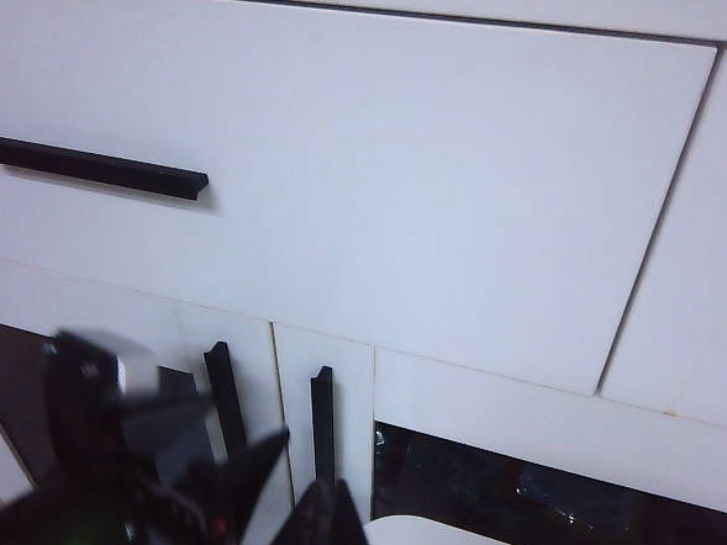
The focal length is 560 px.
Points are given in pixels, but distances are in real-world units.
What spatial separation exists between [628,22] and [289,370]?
280mm

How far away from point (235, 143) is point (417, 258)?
4.30 inches

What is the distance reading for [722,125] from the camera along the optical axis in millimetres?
211

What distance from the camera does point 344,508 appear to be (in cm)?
8.6

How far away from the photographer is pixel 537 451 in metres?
0.355

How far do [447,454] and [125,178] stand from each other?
0.268 meters

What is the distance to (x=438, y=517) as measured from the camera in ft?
1.439

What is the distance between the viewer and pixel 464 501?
16.35 inches

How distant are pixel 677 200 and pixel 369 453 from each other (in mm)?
273

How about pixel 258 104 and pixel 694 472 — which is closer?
pixel 258 104

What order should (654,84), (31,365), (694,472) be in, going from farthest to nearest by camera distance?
(31,365), (694,472), (654,84)

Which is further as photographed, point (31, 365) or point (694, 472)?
point (31, 365)

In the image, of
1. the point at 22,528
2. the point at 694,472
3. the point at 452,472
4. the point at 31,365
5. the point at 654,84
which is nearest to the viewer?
the point at 654,84

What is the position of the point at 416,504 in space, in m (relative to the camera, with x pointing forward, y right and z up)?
(0.438, 0.041, -0.182)

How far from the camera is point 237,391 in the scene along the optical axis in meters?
0.414

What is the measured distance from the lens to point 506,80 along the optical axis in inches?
8.91

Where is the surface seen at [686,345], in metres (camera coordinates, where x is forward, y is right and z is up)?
(0.275, 0.161, -0.037)

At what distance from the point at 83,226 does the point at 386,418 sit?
0.230m

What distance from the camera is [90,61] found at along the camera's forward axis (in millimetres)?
282

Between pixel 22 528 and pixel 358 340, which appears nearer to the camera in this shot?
pixel 22 528

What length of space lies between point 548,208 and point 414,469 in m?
0.238

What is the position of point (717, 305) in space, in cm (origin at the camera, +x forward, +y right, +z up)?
(25.6, 16.5, -1.5)

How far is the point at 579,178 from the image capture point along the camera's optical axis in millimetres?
240
